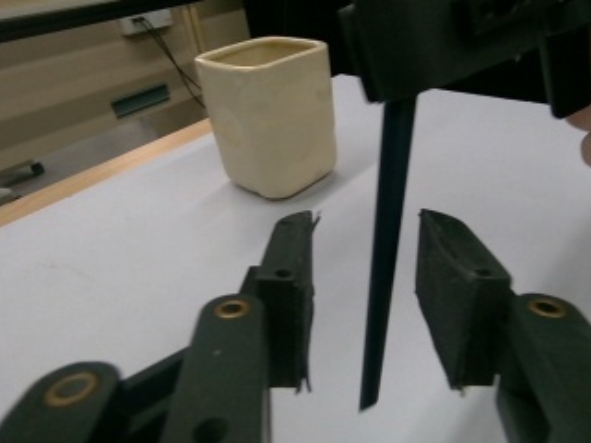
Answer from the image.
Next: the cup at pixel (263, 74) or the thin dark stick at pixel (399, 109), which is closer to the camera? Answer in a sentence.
Between the cup at pixel (263, 74) and the thin dark stick at pixel (399, 109), the one that comes first in depth is the thin dark stick.
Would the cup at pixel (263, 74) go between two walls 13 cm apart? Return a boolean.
True
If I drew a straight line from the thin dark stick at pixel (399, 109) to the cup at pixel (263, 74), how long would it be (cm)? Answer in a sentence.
The 3D distance between the thin dark stick at pixel (399, 109) and the cup at pixel (263, 74) comes to 19.7 cm.
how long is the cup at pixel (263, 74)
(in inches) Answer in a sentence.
The real-world length of the cup at pixel (263, 74) comes to approximately 5.2 in.
